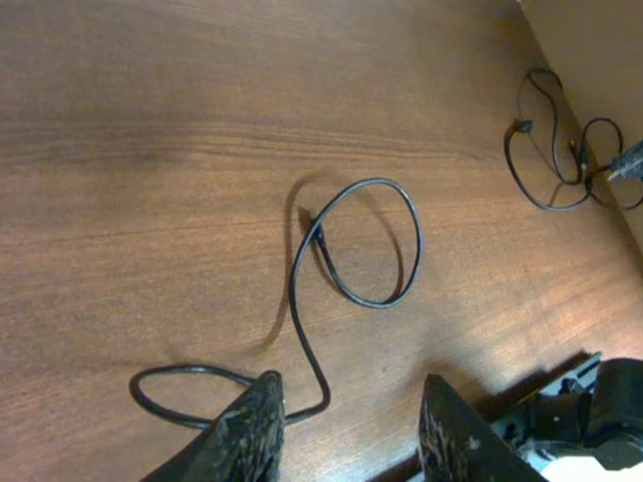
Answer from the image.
Is the distance from the camera to the surface at (549, 213) greater than the distance to the surface at (367, 328)?
Answer:
Yes.
Measure the surface at (501, 443) to the surface at (367, 328), straight line. A rough figure will do. Spell it out.
Answer:
Thirty-seven centimetres.
In this picture, how far from the camera is the surface at (501, 443)? A rough figure will do. Spell it out.
Answer:
Six centimetres.
Can you tell how far the surface at (184, 248) is from the camera? A rough figure will do. Spell it out.
Answer:
Thirty-seven centimetres.
Camera distance of the surface at (493, 392)? A rough figure will do. Spell it out.
Answer:
Forty-eight centimetres.
